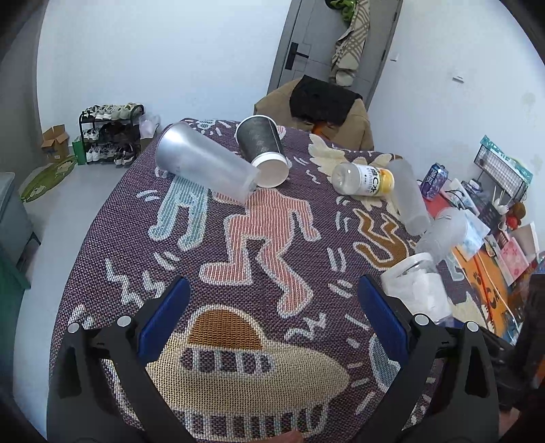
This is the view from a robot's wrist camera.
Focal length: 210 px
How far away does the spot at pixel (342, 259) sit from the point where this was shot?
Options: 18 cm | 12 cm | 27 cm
27 cm
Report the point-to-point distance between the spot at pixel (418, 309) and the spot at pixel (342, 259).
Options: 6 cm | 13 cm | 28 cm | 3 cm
13 cm
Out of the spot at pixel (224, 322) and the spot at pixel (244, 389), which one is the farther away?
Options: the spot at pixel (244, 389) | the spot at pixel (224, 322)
the spot at pixel (224, 322)
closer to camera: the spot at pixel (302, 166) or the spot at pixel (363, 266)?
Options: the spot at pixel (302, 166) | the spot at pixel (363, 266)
the spot at pixel (363, 266)
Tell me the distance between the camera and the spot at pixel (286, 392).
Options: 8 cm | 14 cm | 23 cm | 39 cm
14 cm
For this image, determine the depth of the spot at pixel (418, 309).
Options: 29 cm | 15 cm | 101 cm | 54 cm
15 cm
